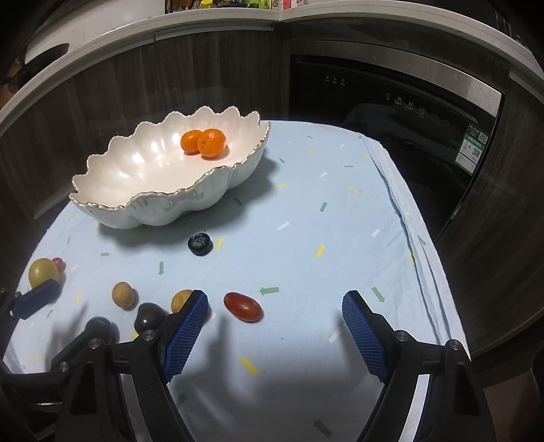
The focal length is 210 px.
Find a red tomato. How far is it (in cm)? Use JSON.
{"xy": [242, 306], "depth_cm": 14.0}
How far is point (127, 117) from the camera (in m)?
0.409
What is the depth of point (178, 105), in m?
0.477
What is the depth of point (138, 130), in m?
0.290
